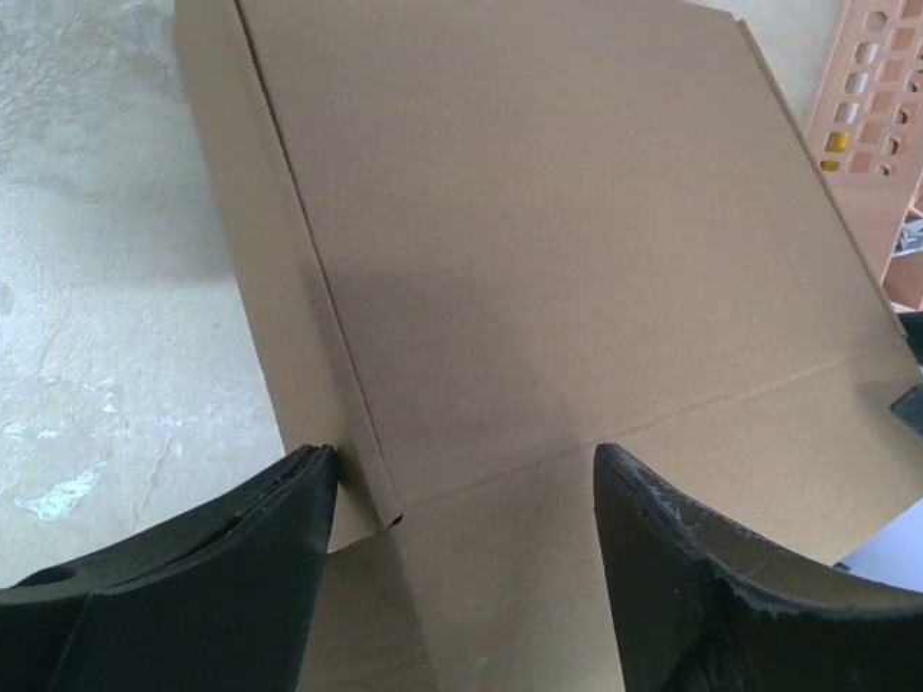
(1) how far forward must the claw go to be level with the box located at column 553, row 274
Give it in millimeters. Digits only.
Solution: 51
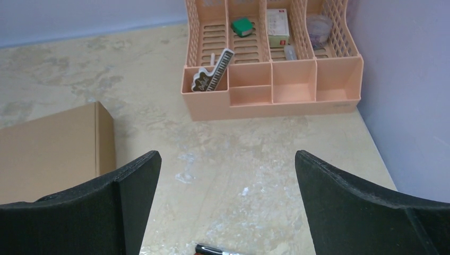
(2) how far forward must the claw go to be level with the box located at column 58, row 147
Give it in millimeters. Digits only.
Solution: 144
